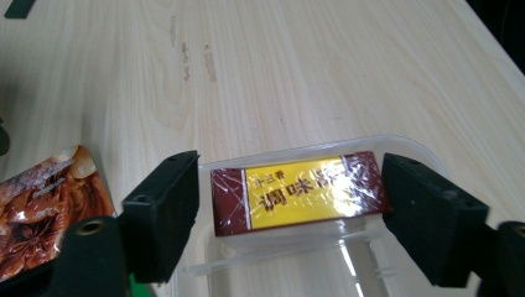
How long is the yellow seasoning box physically?
(A) 0.036 m (B) 0.055 m
Answer: B
Determine the physical width of the yellow seasoning box.
(A) 0.021 m (B) 0.045 m (C) 0.010 m (D) 0.005 m
Answer: A
